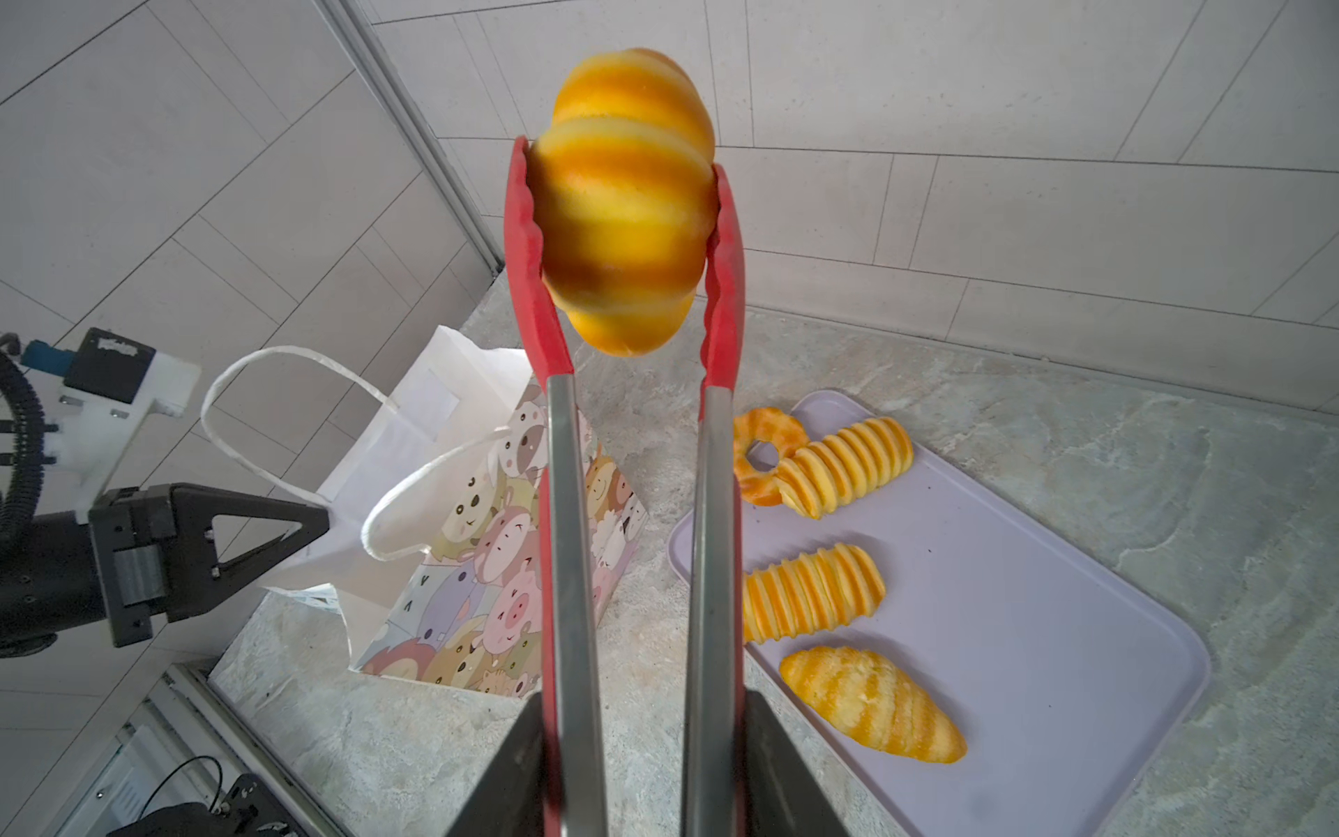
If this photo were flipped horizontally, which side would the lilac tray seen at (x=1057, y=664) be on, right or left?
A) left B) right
A
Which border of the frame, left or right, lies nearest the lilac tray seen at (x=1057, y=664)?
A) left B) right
B
